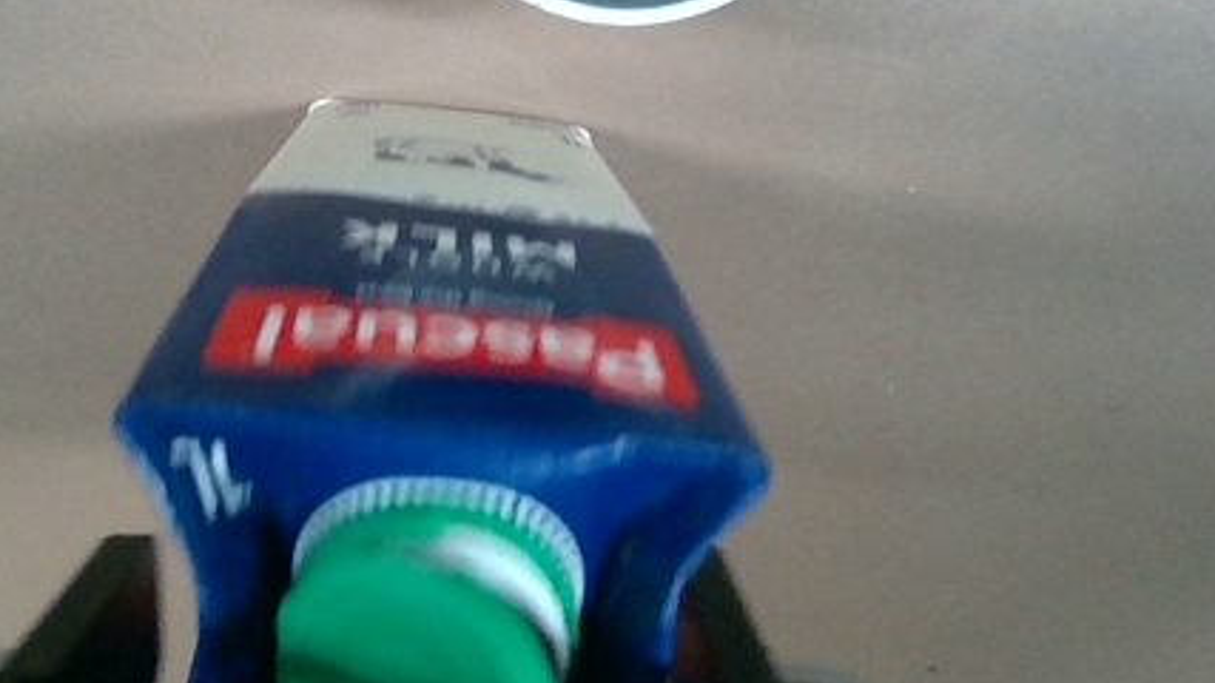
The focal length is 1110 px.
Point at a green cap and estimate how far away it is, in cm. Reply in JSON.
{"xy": [431, 607], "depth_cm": 10.5}
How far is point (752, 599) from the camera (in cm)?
33.5
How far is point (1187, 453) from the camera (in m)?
0.327
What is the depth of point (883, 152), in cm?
30.0
